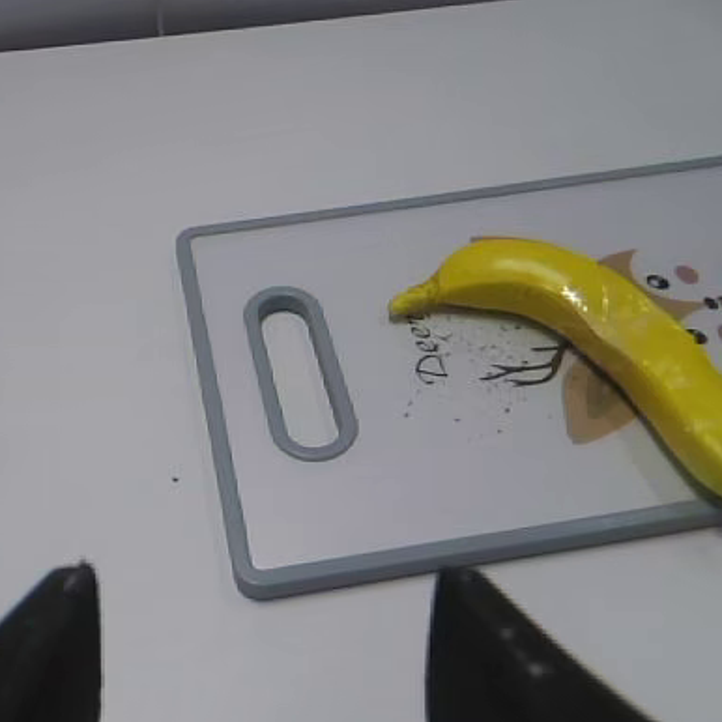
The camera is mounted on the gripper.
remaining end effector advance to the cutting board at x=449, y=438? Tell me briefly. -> Approx. 11.1 inches.
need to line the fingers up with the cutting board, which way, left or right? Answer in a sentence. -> I'd say right.
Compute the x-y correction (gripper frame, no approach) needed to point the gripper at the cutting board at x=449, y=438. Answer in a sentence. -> You'd move 3.4 inches to the right and 3.6 inches down.
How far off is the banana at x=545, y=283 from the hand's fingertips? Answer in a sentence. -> Distance is 14.0 inches.
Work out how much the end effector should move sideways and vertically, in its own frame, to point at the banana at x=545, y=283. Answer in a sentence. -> In the gripper's frame, pointing the fingers straight at the banana at x=545, y=283 calls for a shift of 5.4 inches to the right and 1.3 inches down.
